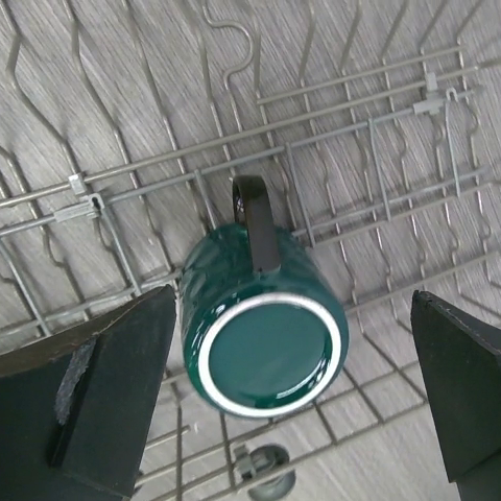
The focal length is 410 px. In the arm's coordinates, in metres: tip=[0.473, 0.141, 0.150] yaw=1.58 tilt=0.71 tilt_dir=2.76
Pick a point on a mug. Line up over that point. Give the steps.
Mug: at (266, 328)
Where the gripper would land: (265, 269)
Gap right in the image: about 0.000 m
Gap up in the image: about -0.028 m
Image right, in the arm's axes = (cos(yaw), sin(yaw)) = (cos(1.58), sin(1.58)) = (-0.009, 1.000)
Image up, in the arm's axes = (-sin(yaw), cos(yaw)) = (-1.000, -0.009)
Move = gap right * image right + gap up * image up = 0.000 * (-0.009, 1.000) + (-0.028) * (-1.000, -0.009) = (0.028, 0.000) m
Goal = tip + move = (0.473, 0.141) + (0.028, 0.000) = (0.501, 0.141) m
Length of the move = sqrt(0.028^2 + 0.000^2) = 0.028 m
Lined up before the move (within 0.02 m)? 0.028 >= 0.02, so no
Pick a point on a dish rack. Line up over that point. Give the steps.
Dish rack: at (367, 145)
Where the gripper would land: (265, 269)
Gap right in the image: about 0.093 m
Gap up in the image: about 0.057 m
Image right, in the arm's axes = (cos(yaw), sin(yaw)) = (cos(1.58), sin(1.58)) = (-0.009, 1.000)
Image up, in the arm's axes = (-sin(yaw), cos(yaw)) = (-1.000, -0.009)
Move = gap right * image right + gap up * image up = 0.093 * (-0.009, 1.000) + 0.057 * (-1.000, -0.009) = (-0.058, 0.092) m
Goal = tip + move = (0.473, 0.141) + (-0.058, 0.092) = (0.415, 0.233) m
Length of the move = sqrt((-0.058)^2 + 0.092^2) = 0.109 m
Lined up before the move (within 0.02 m)? 0.109 >= 0.02, so no
